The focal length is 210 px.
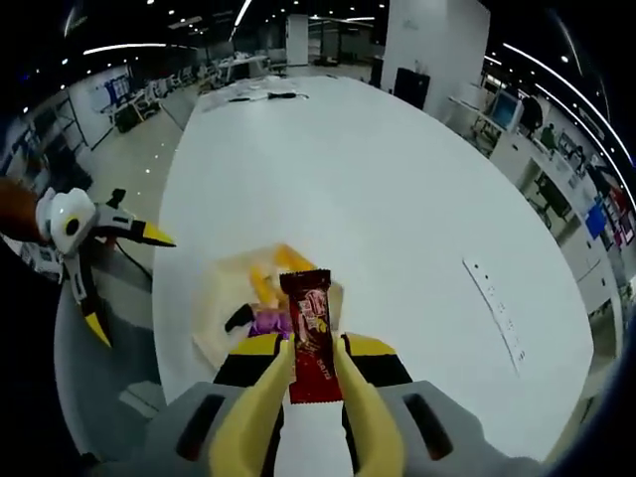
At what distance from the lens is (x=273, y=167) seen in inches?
19.21

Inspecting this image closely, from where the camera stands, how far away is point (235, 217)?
39.2 cm

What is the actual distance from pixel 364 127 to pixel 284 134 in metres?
0.28

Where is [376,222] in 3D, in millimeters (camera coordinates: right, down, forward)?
(119, -41, 393)

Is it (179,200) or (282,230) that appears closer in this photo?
(282,230)

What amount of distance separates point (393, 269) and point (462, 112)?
2912 millimetres

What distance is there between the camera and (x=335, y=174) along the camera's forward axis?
474 millimetres

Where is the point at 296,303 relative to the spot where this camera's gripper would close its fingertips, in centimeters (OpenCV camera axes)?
(-2.4, -1.3, 1.5)

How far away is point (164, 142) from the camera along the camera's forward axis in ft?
8.82

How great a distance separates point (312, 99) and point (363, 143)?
496 mm

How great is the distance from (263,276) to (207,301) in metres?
0.10

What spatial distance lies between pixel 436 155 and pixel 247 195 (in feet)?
1.99

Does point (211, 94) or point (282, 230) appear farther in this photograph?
point (211, 94)

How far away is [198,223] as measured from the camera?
384 millimetres

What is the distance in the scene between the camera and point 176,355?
23.6 centimetres

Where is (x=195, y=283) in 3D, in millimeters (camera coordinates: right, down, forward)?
(-199, 68, 309)

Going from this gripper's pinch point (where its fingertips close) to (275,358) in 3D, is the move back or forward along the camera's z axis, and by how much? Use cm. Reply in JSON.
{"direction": "back", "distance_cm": 4.7}

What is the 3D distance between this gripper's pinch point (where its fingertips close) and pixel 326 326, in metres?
0.007

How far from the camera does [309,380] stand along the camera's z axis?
12.0cm

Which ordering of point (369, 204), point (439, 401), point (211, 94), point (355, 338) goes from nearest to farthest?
point (439, 401)
point (355, 338)
point (369, 204)
point (211, 94)

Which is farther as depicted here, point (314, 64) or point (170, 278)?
point (314, 64)

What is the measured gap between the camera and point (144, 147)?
105.29 inches

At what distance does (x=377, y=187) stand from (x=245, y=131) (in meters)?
0.48

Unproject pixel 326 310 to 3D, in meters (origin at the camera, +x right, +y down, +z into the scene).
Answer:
(0.008, 0.046, 0.139)

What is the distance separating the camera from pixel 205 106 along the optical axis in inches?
34.12

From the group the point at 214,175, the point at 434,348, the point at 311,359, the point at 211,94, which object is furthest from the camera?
the point at 211,94

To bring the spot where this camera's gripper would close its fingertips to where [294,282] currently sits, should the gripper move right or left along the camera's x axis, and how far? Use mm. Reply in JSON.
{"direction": "left", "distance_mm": 25}
